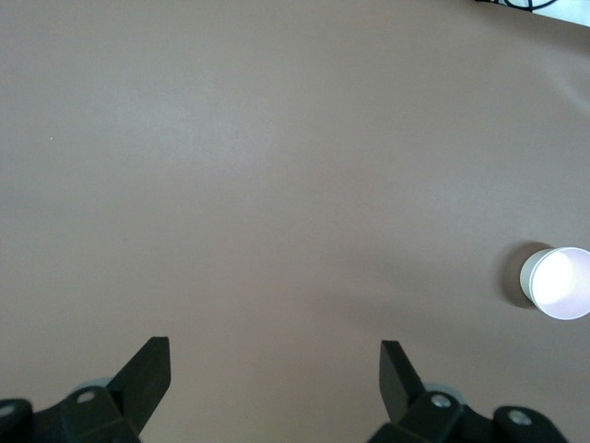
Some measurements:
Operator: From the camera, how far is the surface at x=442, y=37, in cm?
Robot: 57.9
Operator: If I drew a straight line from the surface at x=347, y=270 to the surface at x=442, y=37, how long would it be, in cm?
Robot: 41.5
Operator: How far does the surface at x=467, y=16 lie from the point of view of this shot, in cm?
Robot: 57.6
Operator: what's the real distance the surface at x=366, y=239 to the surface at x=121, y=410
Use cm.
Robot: 52.4
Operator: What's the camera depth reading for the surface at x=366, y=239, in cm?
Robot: 60.8
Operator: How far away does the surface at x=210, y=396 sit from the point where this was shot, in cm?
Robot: 63.2
